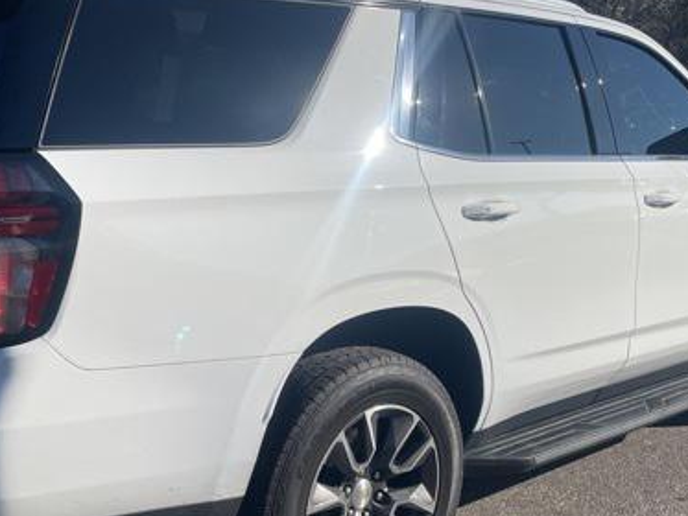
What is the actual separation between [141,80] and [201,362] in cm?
73

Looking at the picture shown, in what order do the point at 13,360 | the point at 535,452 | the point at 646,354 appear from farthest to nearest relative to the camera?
the point at 646,354, the point at 535,452, the point at 13,360

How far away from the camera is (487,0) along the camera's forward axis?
3548 mm

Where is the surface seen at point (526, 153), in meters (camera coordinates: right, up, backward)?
(0.63, 0.36, -3.49)

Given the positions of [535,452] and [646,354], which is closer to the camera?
[535,452]

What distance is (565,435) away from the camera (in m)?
3.61

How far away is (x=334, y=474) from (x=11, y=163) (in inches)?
51.3

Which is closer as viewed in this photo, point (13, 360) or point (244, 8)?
point (13, 360)

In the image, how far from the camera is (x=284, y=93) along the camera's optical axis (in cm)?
278

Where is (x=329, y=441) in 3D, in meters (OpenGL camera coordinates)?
(-0.04, -0.51, -2.77)

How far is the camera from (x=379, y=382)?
9.40ft

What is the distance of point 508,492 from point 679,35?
106ft

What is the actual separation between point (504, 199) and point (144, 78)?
4.28ft

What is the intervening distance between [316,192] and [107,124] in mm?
605

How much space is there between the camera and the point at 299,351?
2.69 m

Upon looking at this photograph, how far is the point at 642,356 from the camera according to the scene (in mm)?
4042

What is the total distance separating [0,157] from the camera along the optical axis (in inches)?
89.2

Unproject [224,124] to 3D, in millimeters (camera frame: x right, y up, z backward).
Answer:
(-318, 355, -2636)

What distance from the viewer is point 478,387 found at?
10.9 feet

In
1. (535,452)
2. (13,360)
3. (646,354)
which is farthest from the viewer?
(646,354)

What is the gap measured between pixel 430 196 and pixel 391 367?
530 mm

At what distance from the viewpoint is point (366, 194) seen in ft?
9.31
